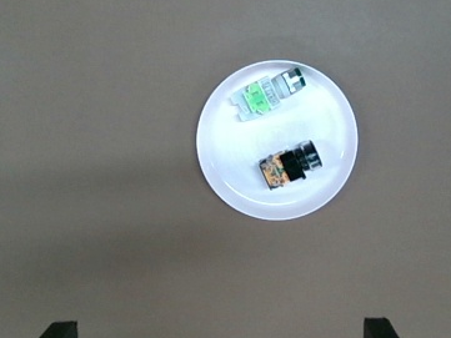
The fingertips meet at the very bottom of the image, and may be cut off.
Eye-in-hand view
Question: How far forward, along the gripper's axis, is the small white round plate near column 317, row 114 from the tips of the jaws? Reply in plain English.
Answer: Approximately 409 millimetres.

Question: In the gripper frame, how far must I translate up or down so I'm aligned with the small white round plate? Reply in plain English.
Answer: Just 58 millimetres up.

Question: How far sideways must you move the gripper to be aligned with the small white round plate? Reply in plain English.
Answer: From here, 91 millimetres right.

